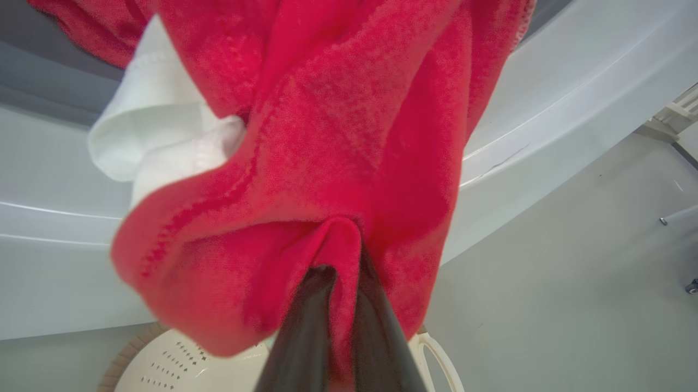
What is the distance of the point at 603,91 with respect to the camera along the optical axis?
0.506 feet

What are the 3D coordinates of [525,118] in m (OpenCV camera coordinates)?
(0.115, -0.061, 0.170)

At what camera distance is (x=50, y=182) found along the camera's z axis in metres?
0.13

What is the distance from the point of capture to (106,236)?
6.39 inches

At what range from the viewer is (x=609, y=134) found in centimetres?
18.1

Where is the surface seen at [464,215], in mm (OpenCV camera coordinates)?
(103, 3, 236)

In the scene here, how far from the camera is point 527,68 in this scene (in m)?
0.14

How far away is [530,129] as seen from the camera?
0.17 metres

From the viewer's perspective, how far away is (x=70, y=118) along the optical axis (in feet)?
0.37

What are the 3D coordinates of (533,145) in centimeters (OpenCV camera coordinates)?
(12.6, -4.6, 17.8)

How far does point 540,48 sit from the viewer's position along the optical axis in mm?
134

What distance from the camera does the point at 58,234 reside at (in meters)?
0.15
